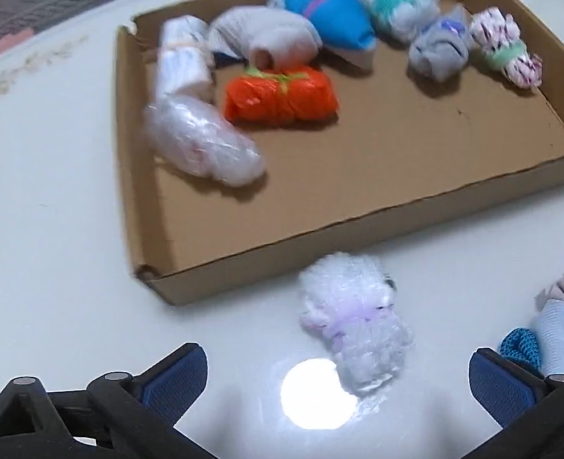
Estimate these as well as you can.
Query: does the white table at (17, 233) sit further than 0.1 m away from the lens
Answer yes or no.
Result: Yes
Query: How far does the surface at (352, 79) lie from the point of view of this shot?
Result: About 0.288 m
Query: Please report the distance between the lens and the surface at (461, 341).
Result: About 0.202 m
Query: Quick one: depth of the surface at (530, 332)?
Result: About 0.181 m
